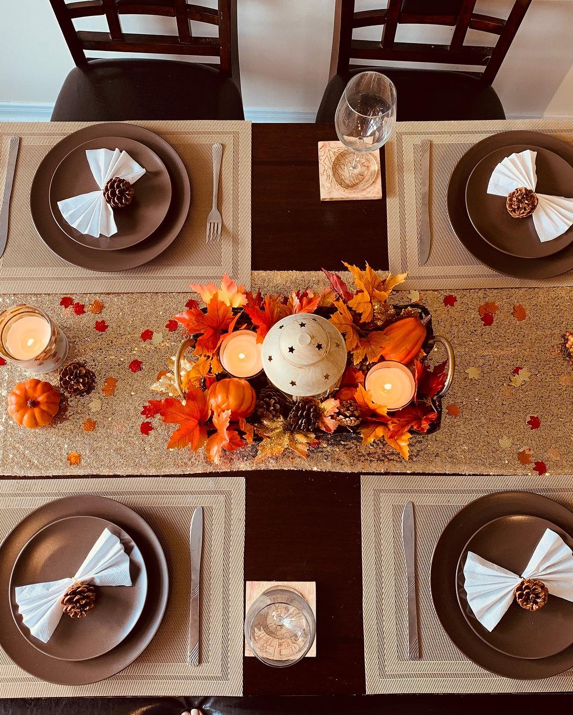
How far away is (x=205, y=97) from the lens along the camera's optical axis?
1306mm

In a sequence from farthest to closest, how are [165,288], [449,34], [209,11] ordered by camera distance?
[449,34], [209,11], [165,288]

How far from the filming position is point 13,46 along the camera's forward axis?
1.56 meters

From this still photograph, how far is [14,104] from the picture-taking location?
180cm

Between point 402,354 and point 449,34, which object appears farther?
point 449,34

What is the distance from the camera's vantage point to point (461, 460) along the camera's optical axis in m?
0.86

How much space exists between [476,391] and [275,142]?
1.94 feet

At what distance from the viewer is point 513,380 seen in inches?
34.9

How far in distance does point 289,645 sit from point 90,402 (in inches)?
19.4

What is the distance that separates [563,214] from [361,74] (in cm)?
42

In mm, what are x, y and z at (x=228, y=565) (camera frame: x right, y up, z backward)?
(-90, -320, -812)

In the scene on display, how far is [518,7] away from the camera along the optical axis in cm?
113

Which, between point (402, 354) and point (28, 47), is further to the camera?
point (28, 47)

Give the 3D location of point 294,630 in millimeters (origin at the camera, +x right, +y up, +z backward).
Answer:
(11, -406, -784)

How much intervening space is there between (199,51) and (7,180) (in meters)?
0.61

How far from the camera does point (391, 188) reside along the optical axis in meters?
0.98

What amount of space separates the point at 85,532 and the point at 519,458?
0.70 metres

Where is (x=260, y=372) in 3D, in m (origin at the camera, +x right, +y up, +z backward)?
(-0.04, -0.02, -0.77)

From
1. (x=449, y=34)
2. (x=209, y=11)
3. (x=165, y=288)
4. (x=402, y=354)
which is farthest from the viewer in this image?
(x=449, y=34)

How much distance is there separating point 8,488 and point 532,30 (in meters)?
1.71

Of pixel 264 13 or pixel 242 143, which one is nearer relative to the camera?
pixel 242 143

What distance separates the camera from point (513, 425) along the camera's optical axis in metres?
0.87

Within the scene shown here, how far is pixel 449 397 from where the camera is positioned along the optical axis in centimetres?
88
